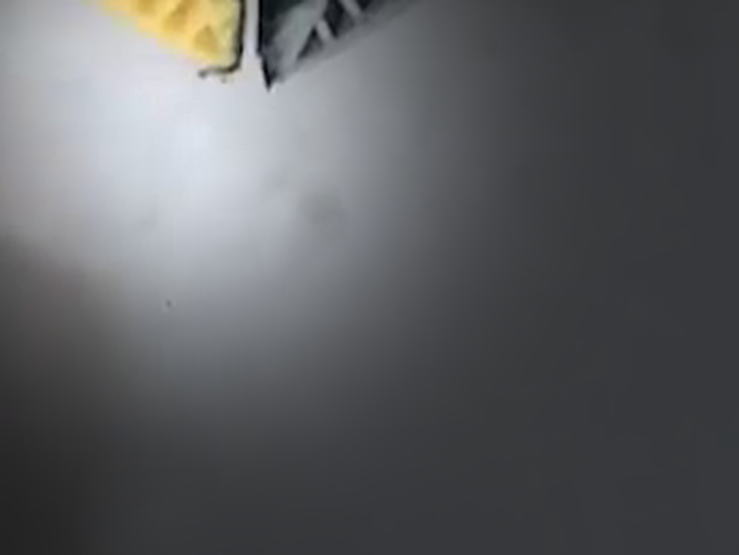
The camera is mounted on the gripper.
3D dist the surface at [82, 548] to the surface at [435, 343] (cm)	10.8
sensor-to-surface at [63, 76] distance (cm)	22.4
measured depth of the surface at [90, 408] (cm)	28.0
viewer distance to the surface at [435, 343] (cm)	28.1
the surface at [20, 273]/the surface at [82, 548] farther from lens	surface at [82, 548]
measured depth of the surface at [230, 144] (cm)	23.9
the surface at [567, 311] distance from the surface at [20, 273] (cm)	12.2
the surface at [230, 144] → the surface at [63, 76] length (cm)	3.5
